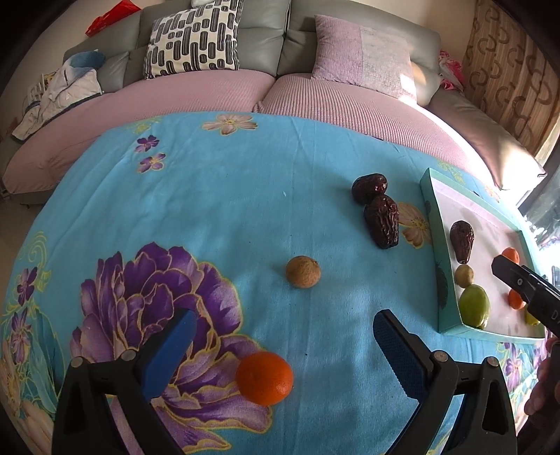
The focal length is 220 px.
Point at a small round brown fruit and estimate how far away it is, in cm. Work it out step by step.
Position in the image: (303, 271)
Edge pixels: (285, 272), (321, 272)
Apparent size = 321 − 285 = 36 px
Actual size ≈ 2.7 cm
Depth = focal length × actual size ÷ apparent size = 220 × 2.7 ÷ 36 = 16.5 cm
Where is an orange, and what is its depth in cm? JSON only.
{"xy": [265, 378], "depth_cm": 10.6}
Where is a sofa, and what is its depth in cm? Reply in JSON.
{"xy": [196, 104], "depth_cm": 37.0}
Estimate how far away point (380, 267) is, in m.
0.18
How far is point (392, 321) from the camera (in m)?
0.09
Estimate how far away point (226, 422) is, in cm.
10.4
